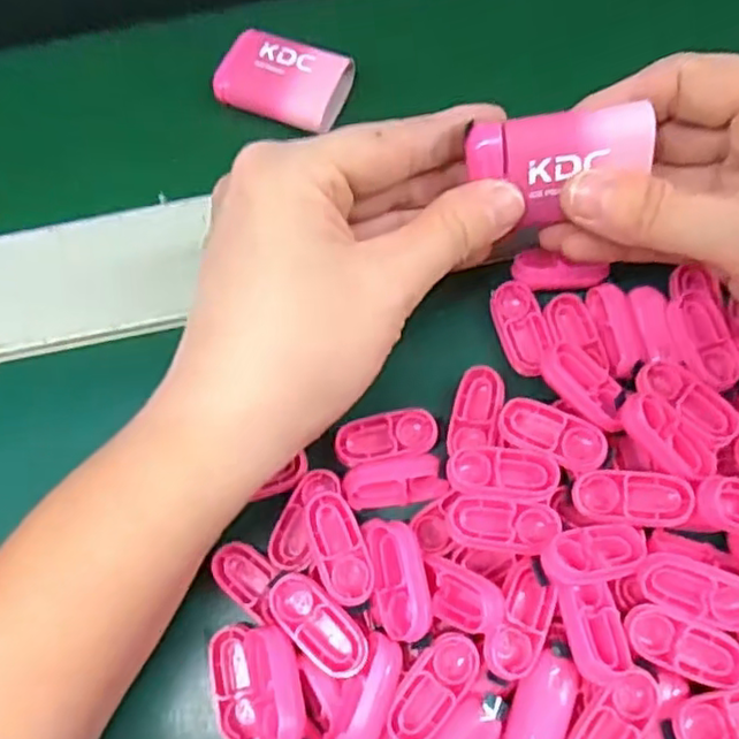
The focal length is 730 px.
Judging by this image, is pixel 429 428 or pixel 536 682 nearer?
pixel 536 682

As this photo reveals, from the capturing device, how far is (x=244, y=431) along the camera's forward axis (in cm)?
17.9

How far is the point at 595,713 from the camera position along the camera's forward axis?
0.667 ft

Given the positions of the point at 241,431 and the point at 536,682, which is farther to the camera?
the point at 536,682

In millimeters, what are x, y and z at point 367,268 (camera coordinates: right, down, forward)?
(0, -27, 192)

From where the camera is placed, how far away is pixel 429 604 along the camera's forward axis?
0.700 ft

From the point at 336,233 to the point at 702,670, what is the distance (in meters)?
0.161

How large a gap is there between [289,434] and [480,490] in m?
0.071

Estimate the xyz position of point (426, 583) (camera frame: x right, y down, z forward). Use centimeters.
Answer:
(1.7, 6.3, 21.5)

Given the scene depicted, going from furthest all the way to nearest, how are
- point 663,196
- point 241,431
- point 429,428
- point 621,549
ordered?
point 429,428
point 621,549
point 663,196
point 241,431

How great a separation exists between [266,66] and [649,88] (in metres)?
0.152

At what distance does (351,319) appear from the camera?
0.619ft

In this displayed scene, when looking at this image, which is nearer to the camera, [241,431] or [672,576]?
[241,431]

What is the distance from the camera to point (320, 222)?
0.624 feet

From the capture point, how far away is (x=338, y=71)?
0.957 ft

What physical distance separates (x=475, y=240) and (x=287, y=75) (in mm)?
131

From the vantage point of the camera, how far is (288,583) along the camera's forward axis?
218 mm

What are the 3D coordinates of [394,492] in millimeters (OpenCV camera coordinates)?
(8, 40, 238)

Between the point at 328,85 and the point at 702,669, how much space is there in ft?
0.796

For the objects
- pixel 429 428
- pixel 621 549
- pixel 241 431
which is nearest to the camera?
pixel 241 431

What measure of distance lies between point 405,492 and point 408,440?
1.7cm

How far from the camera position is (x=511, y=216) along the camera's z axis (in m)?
0.212

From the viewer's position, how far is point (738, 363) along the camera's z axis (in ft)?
0.767
